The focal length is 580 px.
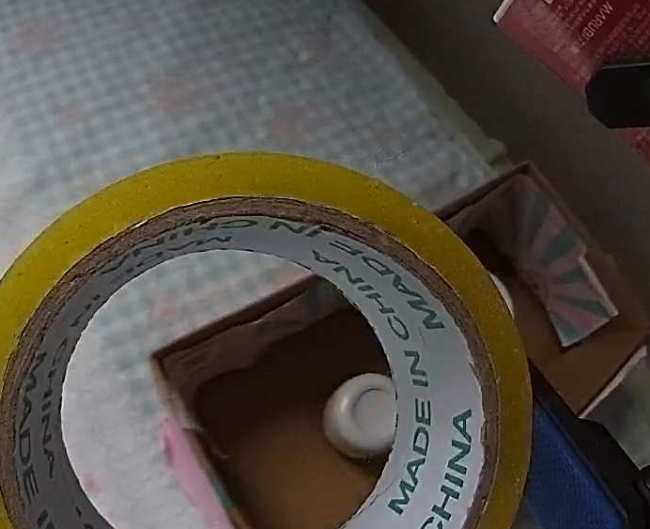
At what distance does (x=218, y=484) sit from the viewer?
11.21 inches

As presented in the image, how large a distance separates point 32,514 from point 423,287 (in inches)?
2.86

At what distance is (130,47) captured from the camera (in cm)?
49.8

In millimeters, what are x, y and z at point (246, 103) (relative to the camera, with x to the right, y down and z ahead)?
(-69, -145, 504)

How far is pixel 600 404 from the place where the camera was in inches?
18.15

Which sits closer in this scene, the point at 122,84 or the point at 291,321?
the point at 291,321

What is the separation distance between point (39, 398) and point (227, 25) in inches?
20.64

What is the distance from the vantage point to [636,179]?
0.611 meters

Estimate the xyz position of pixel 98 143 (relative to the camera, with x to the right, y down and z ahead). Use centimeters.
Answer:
(-18.8, -10.0, 44.9)

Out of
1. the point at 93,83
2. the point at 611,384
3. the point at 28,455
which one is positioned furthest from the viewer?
the point at 93,83

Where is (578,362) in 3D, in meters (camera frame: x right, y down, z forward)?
(0.198, 0.079, 0.418)

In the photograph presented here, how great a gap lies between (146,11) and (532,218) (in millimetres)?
414

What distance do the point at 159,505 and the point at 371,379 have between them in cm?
16.6

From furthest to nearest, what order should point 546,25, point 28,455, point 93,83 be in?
point 93,83
point 546,25
point 28,455

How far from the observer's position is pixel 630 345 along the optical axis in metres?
0.382

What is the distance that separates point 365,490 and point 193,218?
0.353 m

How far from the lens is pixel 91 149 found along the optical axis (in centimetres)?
44.4

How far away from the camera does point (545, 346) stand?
465 mm

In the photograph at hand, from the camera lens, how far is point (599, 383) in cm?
36.0

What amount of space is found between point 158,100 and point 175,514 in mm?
344

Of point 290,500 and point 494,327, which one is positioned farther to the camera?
point 290,500

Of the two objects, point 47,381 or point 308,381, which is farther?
point 308,381

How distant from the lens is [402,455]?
0.116 meters
